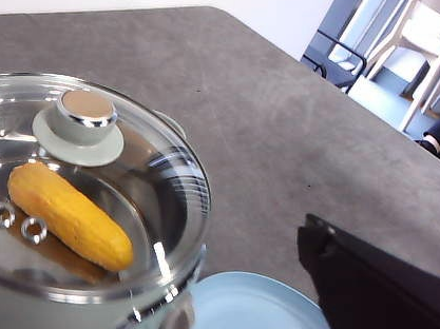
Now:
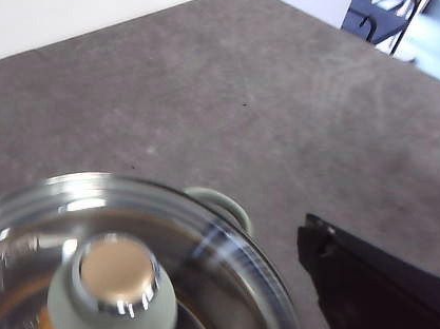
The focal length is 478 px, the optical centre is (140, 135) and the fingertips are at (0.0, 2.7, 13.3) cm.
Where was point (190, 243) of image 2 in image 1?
[137, 139]
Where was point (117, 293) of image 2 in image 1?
[84, 116]
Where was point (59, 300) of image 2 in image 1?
[42, 125]
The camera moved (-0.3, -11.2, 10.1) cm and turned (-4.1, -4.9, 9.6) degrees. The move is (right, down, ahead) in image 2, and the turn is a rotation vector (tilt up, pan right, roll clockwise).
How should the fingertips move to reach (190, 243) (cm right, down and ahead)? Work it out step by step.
Match in image 1: (137, 139)
Lens distortion: small
With the camera's turn undone = (137, 139) rotated by (4.1, 4.9, -9.6) degrees = (176, 102)
Shift in y = 102 - 243 = -141 px
Pixels from centre = 102 - 135 = -33 px
Depth = (focal length * move down - pixels from centre * move ahead) / shift = (478 * (-11.2) - (-33) * 10.1) / (-141) = (-5353.6 - (-333.3)) / (-141) = -5020.3 / (-141) = 35.6 cm
Right of the camera = (x - centre x) * depth / focal length = (190 - 140) * 35.6 / 478 = 3.7 cm
Down from the camera = (y - centre y) * depth / focal length = (243 - 135) * 35.6 / 478 = 8.0 cm
Offset = (right, down, depth) - fingertips = (3.7, 8.0, 35.6) - (0.0, 2.7, 13.3) = (3.7, 5.3, 22.3) cm
Would closing now pinch that exact spot? no
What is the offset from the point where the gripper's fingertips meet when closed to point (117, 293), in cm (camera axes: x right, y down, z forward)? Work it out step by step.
Match in image 1: (84, 116)
Lens distortion: small
With the camera's turn undone = (84, 116) rotated by (4.1, 4.9, -9.6) degrees = (120, 88)
Shift in y = 88 - 293 = -205 px
Pixels from centre = 88 - 135 = -47 px
Depth = (focal length * move down - pixels from centre * move ahead) / shift = (478 * (-11.2) - (-47) * 10.1) / (-205) = (-5353.6 - (-474.7)) / (-205) = -4878.9 / (-205) = 23.8 cm
Right of the camera = (x - centre x) * depth / focal length = (117 - 140) * 23.8 / 478 = -1.1 cm
Down from the camera = (y - centre y) * depth / focal length = (293 - 135) * 23.8 / 478 = 7.9 cm
Offset = (right, down, depth) - fingertips = (-1.1, 7.9, 23.8) - (0.0, 2.7, 13.3) = (-1.1, 5.2, 10.5) cm
Would closing now pinch that exact spot? no
